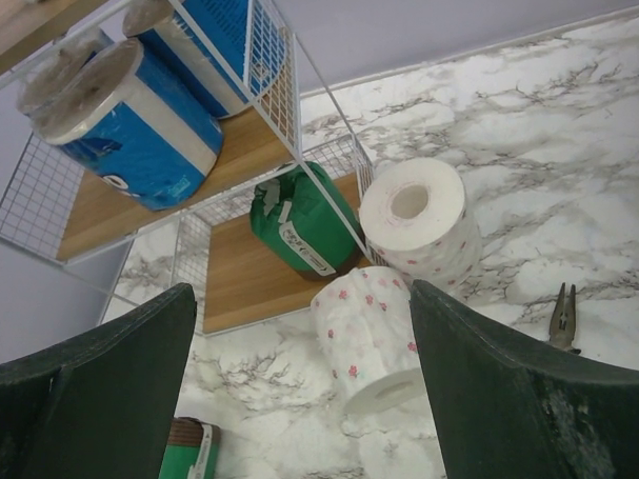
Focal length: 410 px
Say how far the spot at pixel (181, 153) is from the spot at pixel (454, 407). (in cm) Digits only.
Answer: 29.8
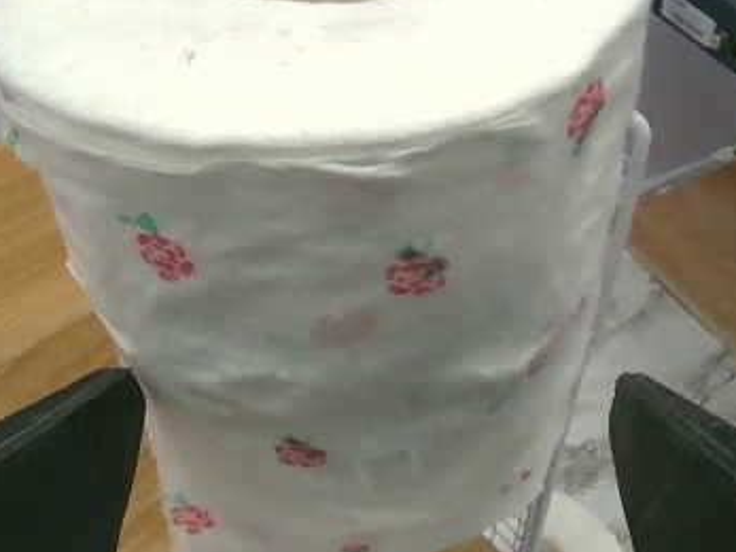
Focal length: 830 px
Say how far the spot at pixel (278, 427) is from the spot at pixel (147, 115). (in cm) Digits only.
Answer: 5.9
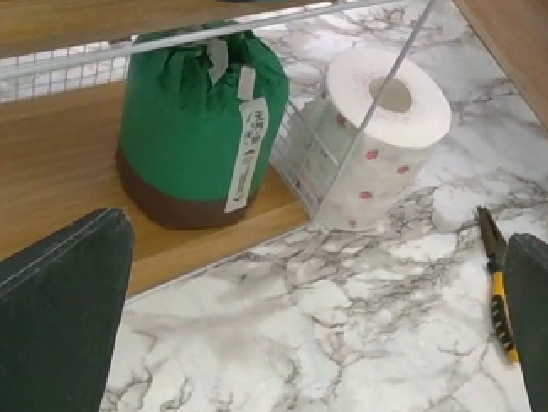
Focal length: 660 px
Say how far the spot at pixel (41, 245) is from the spot at pixel (193, 325). (in cm) Digits only.
Answer: 36.3
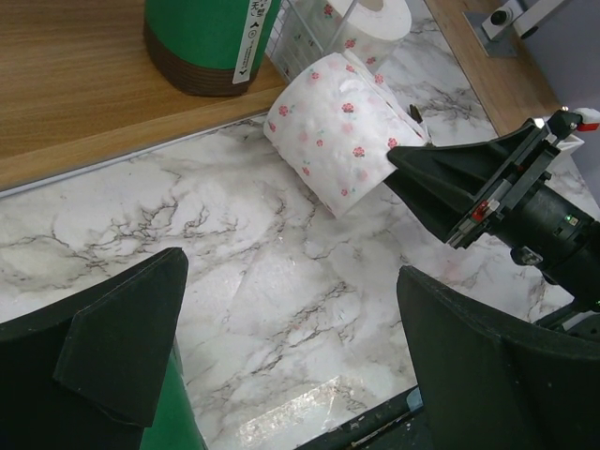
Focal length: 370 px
Say how far the spot at pixel (339, 94) is from the spot at pixel (510, 318). (in cm) Digits only.
Answer: 26.0
